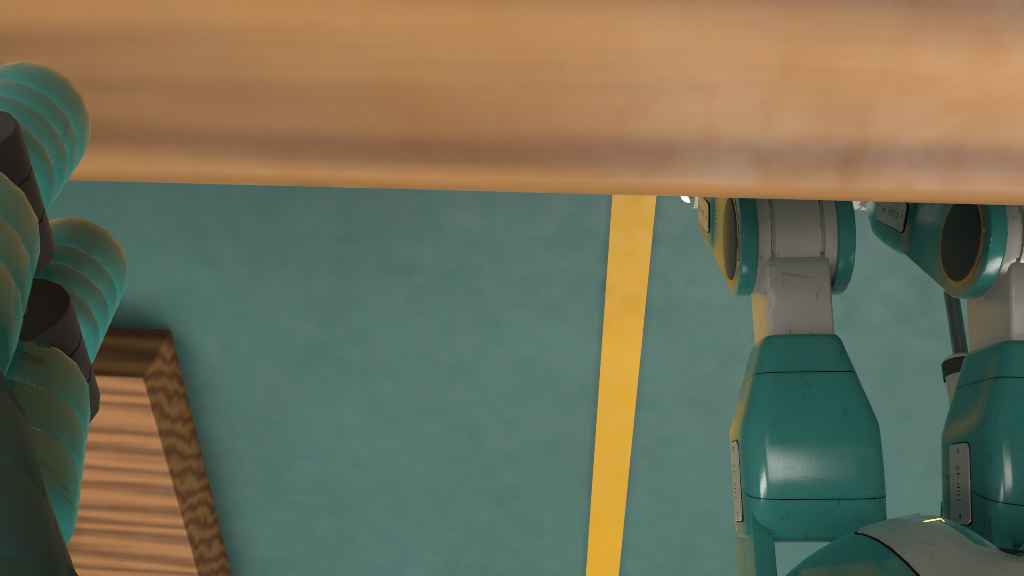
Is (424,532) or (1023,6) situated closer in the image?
(1023,6)

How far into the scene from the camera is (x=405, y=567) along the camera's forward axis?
176.2 centimetres

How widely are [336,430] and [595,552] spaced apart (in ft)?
1.71

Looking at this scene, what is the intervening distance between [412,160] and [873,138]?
162mm

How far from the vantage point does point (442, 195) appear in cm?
131.6

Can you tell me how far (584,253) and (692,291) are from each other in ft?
0.56

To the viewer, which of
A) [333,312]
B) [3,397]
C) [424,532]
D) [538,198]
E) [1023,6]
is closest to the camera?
[3,397]

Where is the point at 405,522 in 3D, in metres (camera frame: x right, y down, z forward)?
(-0.191, 0.421, 1.693)

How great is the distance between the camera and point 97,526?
1562 mm

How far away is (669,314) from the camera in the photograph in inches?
55.46

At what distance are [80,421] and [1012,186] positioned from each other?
12.76 inches

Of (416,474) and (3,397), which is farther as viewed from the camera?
(416,474)

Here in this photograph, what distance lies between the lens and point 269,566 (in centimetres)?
178.1

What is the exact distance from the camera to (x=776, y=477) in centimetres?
74.6

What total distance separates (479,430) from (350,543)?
379mm

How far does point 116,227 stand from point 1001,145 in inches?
50.63

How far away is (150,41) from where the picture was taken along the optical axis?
0.32 metres

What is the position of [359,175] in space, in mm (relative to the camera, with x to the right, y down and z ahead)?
(-56, -41, 346)

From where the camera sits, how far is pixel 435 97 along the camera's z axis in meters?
0.33

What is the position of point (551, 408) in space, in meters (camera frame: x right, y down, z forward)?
(0.064, 0.195, 1.524)

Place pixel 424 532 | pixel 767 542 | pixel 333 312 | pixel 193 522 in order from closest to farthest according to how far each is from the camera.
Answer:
pixel 767 542, pixel 333 312, pixel 193 522, pixel 424 532

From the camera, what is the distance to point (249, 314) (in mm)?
1449

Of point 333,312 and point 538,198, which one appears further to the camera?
point 333,312
